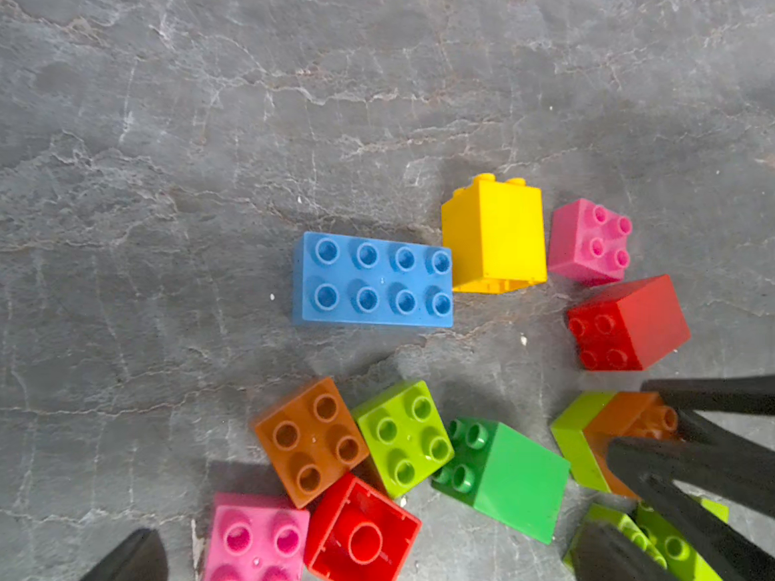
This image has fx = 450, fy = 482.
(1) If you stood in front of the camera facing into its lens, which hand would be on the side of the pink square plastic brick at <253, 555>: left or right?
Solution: right
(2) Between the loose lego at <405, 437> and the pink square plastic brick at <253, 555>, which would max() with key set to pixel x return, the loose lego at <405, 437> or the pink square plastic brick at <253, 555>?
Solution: the loose lego
